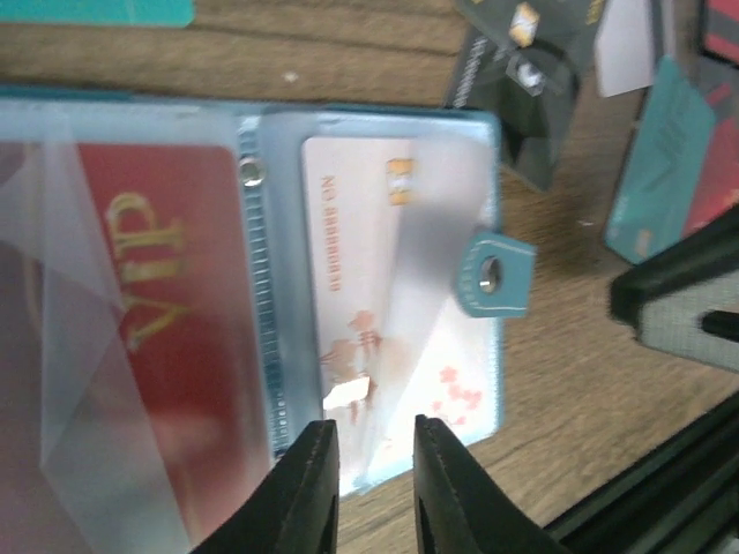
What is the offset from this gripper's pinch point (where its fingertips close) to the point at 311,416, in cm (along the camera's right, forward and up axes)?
(-1.6, 1.6, 0.2)

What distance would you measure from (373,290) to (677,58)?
183 millimetres

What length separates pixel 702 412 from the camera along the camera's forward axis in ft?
0.827

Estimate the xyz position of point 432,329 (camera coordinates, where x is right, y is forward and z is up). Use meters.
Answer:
(0.016, 0.125, -0.013)

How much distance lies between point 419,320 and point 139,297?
0.225ft

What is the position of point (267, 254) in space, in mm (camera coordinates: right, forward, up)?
(-24, 100, 6)

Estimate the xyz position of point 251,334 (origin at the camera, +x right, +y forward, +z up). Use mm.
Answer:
(-27, 99, -12)

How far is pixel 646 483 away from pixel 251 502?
24.6 cm

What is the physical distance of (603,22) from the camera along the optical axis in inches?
6.54

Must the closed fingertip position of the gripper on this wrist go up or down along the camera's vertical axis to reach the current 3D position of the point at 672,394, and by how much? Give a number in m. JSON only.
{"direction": "down", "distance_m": 0.024}

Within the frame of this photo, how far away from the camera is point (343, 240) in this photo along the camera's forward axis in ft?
0.360

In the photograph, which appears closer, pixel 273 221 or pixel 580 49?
pixel 273 221

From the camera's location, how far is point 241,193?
0.313ft

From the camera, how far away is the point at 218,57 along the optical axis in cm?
9.9

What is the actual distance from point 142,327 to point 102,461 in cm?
2.6

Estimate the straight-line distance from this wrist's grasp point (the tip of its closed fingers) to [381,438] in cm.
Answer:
3.0

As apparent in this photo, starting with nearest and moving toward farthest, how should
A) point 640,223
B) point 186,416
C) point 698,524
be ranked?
point 186,416
point 640,223
point 698,524

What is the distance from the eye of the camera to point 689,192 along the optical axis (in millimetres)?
212

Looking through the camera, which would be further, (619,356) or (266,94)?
(619,356)

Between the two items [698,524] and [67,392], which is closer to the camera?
[67,392]

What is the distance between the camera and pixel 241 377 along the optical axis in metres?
0.099

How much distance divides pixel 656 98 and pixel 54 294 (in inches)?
8.76

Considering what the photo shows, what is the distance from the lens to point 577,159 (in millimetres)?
168

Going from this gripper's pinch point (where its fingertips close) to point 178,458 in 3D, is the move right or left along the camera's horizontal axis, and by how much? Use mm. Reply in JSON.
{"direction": "left", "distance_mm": 41}

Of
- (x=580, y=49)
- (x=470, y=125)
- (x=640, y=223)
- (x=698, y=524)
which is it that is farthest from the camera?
(x=698, y=524)

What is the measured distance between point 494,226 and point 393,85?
0.177 ft

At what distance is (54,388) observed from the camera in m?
0.079
